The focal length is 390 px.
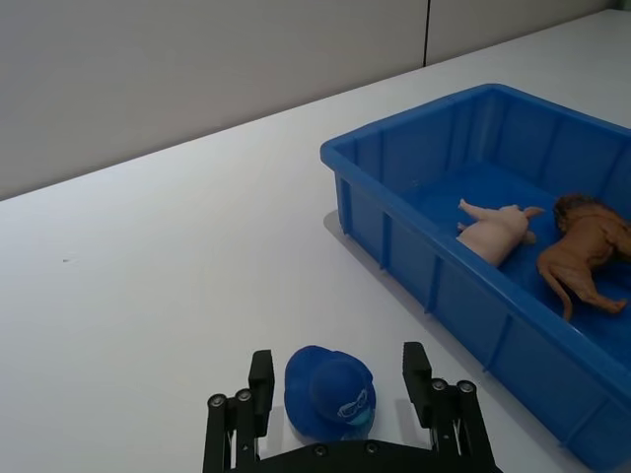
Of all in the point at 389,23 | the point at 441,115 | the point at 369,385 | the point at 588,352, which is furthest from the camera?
the point at 389,23

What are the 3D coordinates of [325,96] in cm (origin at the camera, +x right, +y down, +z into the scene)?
(1.2, -17.6, 50.7)

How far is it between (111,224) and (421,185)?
0.866ft

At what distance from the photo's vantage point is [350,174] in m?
0.232

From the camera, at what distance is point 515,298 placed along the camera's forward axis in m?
0.156

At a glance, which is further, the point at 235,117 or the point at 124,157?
the point at 235,117

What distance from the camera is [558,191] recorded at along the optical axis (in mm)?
300

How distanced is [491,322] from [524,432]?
0.182 ft

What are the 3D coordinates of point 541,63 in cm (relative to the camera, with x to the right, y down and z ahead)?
(31.1, -23.2, 53.3)

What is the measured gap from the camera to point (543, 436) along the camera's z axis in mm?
183

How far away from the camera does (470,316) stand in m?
0.197

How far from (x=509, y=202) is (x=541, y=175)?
0.034m

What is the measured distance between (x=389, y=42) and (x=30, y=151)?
0.434 metres

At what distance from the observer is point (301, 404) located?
176 millimetres

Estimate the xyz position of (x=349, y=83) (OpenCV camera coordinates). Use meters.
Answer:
(0.043, -0.196, 0.515)

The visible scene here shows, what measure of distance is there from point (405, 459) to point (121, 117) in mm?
405

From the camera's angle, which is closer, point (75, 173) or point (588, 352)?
point (588, 352)

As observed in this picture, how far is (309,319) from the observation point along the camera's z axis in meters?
0.244

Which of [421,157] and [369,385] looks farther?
[421,157]

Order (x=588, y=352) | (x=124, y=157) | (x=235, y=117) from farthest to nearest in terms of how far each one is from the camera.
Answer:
(x=235, y=117) > (x=124, y=157) > (x=588, y=352)

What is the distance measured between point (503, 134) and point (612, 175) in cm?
8.8

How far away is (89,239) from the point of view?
31.5 centimetres

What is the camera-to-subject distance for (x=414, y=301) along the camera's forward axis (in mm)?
248
